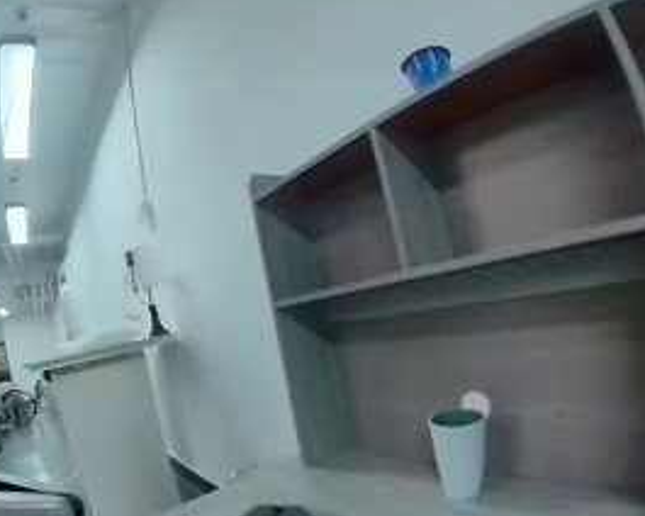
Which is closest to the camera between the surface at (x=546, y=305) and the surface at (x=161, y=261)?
the surface at (x=546, y=305)
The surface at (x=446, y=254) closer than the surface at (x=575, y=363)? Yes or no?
no
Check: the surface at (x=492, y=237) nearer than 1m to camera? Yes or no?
yes
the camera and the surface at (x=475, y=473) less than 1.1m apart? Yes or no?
yes
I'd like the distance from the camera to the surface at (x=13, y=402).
around 3.024m
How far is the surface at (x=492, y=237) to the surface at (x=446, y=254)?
around 0.073m
